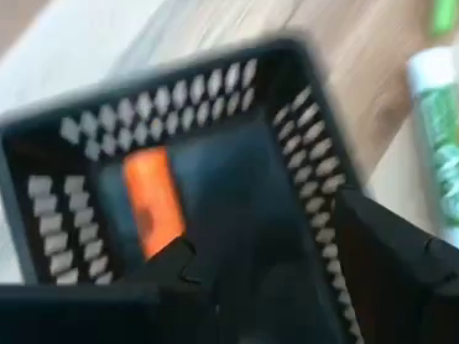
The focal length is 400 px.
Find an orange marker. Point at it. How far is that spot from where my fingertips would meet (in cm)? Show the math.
Where the fingertips would meet: at (295, 206), depth ≈ 11.0 cm
Orange marker: at (147, 170), depth ≈ 16.5 cm
Ahead = object depth - fingertip depth = 16.5 - 11.0 = 5.5 cm
Right of the fingertips ≈ -5.6 cm
Down from the fingertips ≈ -0.5 cm
Total distance = √(ahead² + right² + down²) = √(5.5² + (-5.6)² + (-0.5)²) = 7.9 cm
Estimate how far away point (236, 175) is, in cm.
18.6
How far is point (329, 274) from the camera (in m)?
0.180
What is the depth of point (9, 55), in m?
0.185
